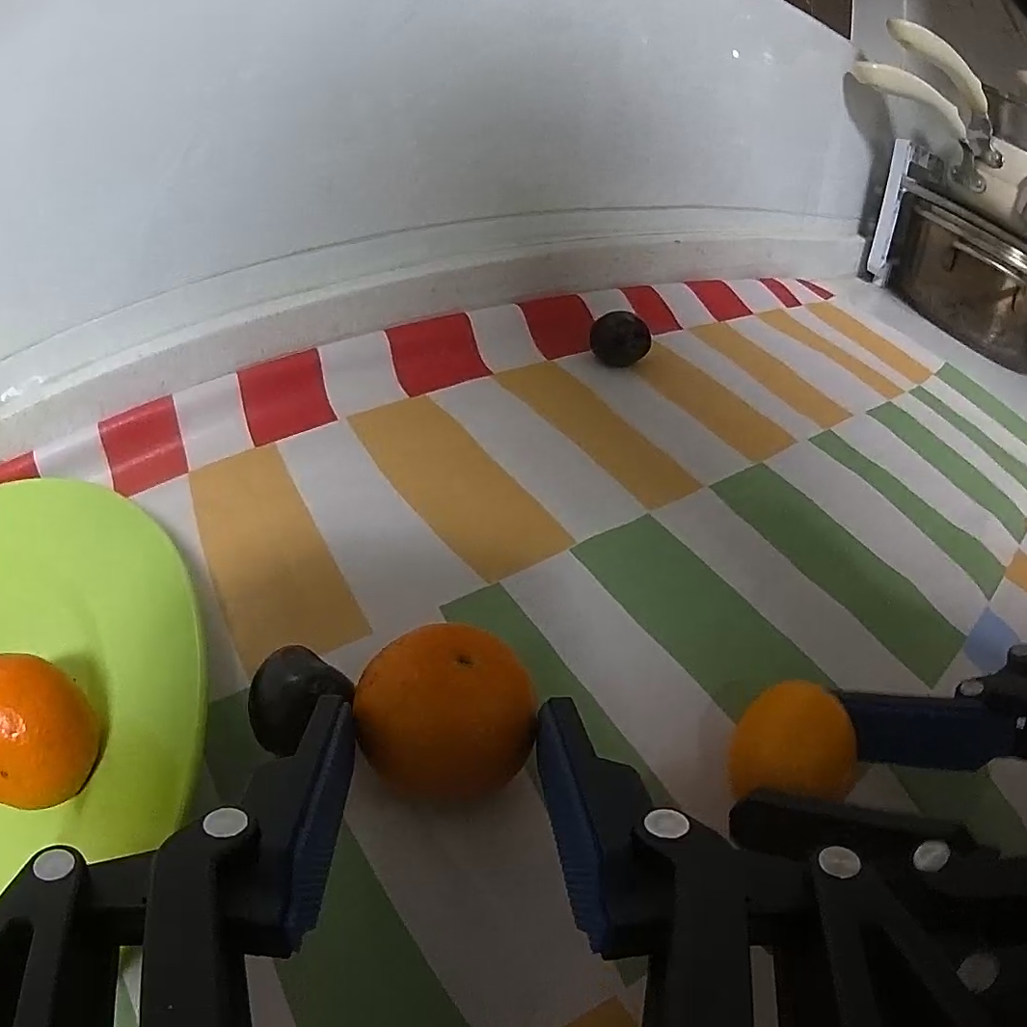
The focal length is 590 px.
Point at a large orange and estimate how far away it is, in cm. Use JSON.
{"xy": [445, 710], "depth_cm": 11.2}
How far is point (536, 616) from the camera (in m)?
0.171
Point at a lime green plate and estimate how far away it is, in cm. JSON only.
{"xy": [103, 564], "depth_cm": 16.5}
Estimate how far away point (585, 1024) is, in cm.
9.4
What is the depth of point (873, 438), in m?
0.241
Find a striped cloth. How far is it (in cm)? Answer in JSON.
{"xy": [693, 582], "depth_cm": 17.8}
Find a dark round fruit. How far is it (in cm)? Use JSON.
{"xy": [289, 697], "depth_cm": 13.0}
